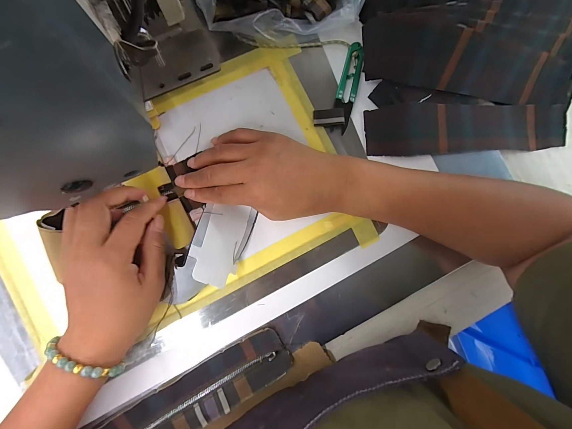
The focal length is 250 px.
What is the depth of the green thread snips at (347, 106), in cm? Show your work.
Edges: (361, 44), (341, 132)
Physical span ≈ 10.3 cm
Span in the image = √((361 - 341)² + (132 - 44)²) = 90 px
Distance = focal length · physical span / span in the image = 250 · 10.3 / 90 = 28.6 cm
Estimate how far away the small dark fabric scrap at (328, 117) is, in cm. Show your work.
Edges: (312, 119), (344, 116)
Physical span ≈ 3.6 cm
Span in the image = √((344 - 312)² + (119 - 116)²) = 32 px
Distance = focal length · physical span / span in the image = 250 · 3.6 / 32 = 28.1 cm
